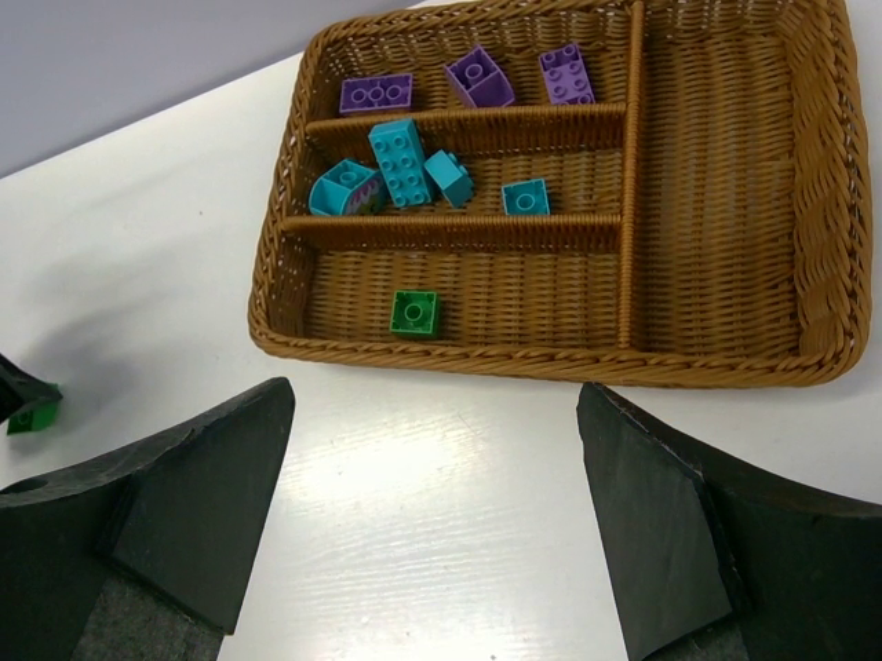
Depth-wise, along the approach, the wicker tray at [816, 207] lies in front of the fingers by 19.3 centimeters.
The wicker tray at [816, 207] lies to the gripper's right.
